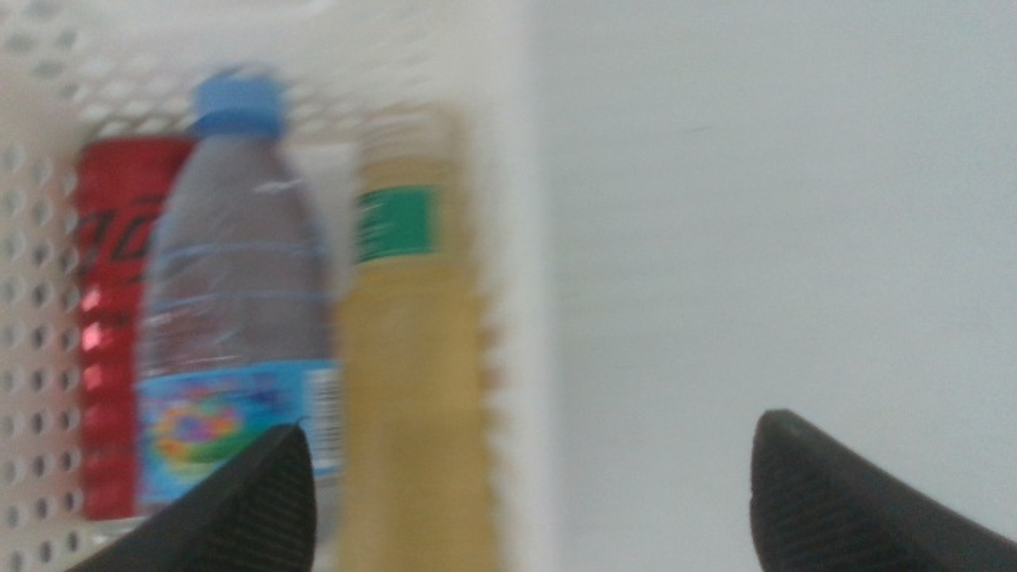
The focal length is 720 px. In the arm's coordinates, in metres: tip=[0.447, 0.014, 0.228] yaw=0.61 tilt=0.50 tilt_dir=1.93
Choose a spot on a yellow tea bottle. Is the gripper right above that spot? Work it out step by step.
Yellow tea bottle: at (415, 366)
Spot straight below the gripper: (472, 421)
Gap right in the picture ~ -0.020 m
Gap up in the picture ~ 0.020 m
Picture right, in the arm's axes = (cos(yaw), sin(yaw)) = (cos(0.61), sin(0.61)) = (0.820, 0.573)
Picture up, in the arm's axes = (-sin(yaw), cos(yaw)) = (-0.573, 0.820)
Move = gap right * picture right + gap up * picture up = -0.020 * (0.820, 0.573) + 0.020 * (-0.573, 0.820) = (-0.028, 0.005) m
Goal = tip + move = (0.447, 0.014) + (-0.028, 0.005) = (0.419, 0.019) m
Distance to move = sqrt((-0.028)**2 + 0.005**2) = 0.028 m
Lined up (within 0.02 m)? 0.028 >= 0.02, so no
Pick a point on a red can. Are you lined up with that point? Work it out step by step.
Red can: at (112, 320)
Spot straight below the gripper: (472, 421)
Gap right in the picture ~ -0.139 m
Gap up in the picture ~ 0.044 m
Picture right, in the arm's axes = (cos(yaw), sin(yaw)) = (cos(0.61), sin(0.61)) = (0.820, 0.573)
Picture up, in the arm's axes = (-sin(yaw), cos(yaw)) = (-0.573, 0.820)
Move = gap right * picture right + gap up * picture up = -0.139 * (0.820, 0.573) + 0.044 * (-0.573, 0.820) = (-0.139, -0.044) m
Goal = tip + move = (0.447, 0.014) + (-0.139, -0.044) = (0.308, -0.030) m
Distance to move = sqrt((-0.139)**2 + (-0.044)**2) = 0.146 m
Lined up (within 0.02 m)? 0.146 >= 0.02, so no
